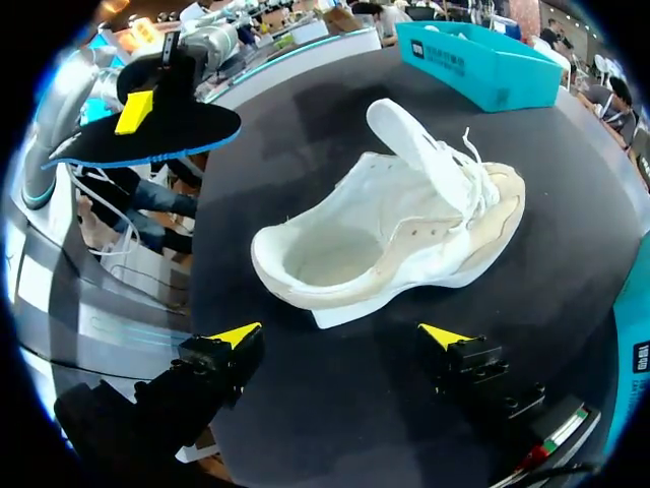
Question: Camera-wise, the shoe at (406, 234) or the spot at pixel (258, 290), which is closer?
Answer: The shoe at (406, 234)

Question: What's the distance from my viewpoint to the spot at pixel (180, 133)?
Answer: Approx. 3.9 inches

Question: Work out how far the spot at pixel (306, 306) is from the camera's viewpoint.
Answer: Approx. 6.3 inches

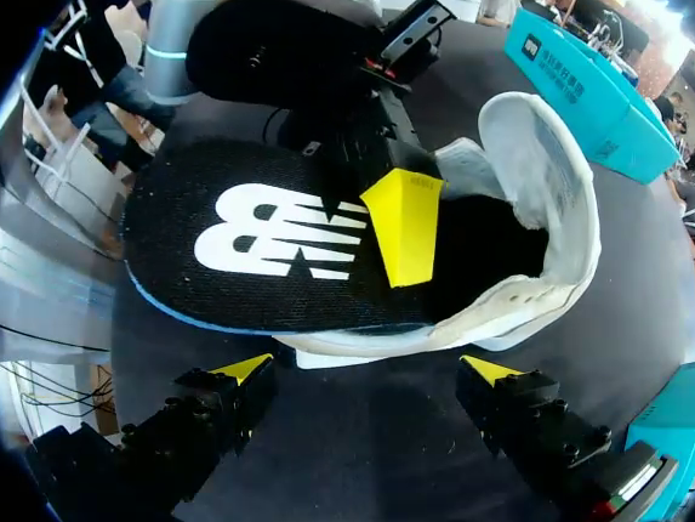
Question: Camera-wise, the insole at (266, 242) or the spot at pixel (205, 118), which is closer?
Answer: The insole at (266, 242)

Question: What's the distance from my viewpoint to the spot at pixel (363, 436)?
Answer: Approx. 6.4 inches

Question: Work out how far the spot at pixel (508, 80) is from the camera's viewpoint.
Answer: Approx. 12.1 inches

